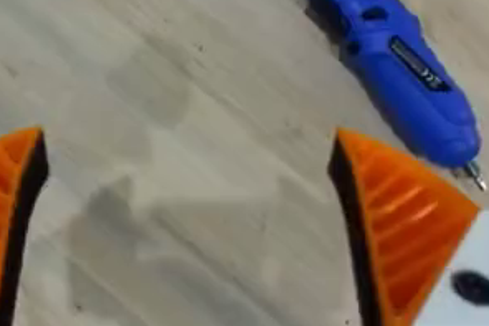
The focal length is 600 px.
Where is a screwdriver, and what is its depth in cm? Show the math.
Pixel: (359, 14)
Edges: (355, 73), (420, 24)
Span in the image = √((420 - 355)² + (73 - 24)²) = 81 px
Physical span ≈ 5.2 cm
Depth = focal length × physical span / span in the image = 600 × 5.2 / 81 = 38.5 cm
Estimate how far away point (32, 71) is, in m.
0.413
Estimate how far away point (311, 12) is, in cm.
42.8
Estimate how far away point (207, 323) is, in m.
0.408
